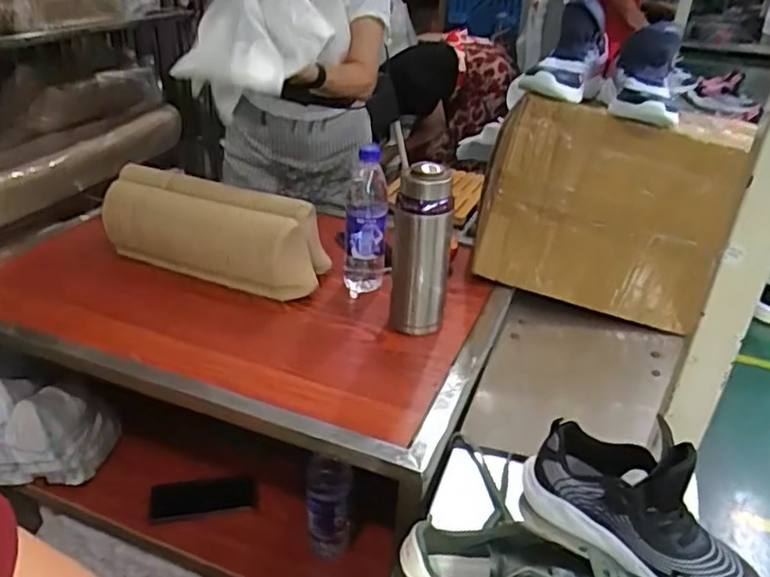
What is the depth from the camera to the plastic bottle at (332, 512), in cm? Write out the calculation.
Opposite edges: (330, 457), (326, 559)
True size across the view ≈ 15.0 cm
Size in the image = √((330 − 326)² + (559 − 457)²) = 102 px
Focal length ≈ 620 px
Distance = focal length × true size ÷ size in the image = 620 × 15.0 ÷ 102 = 91.2 cm
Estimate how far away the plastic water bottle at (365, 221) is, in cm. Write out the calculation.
Opposite edges: (368, 144), (363, 294)
True size across the view ≈ 23.4 cm
Size in the image = √((368 − 363)² + (294 − 144)²) = 150 px
Distance = focal length × true size ÷ size in the image = 620 × 23.4 ÷ 150 = 96.7 cm
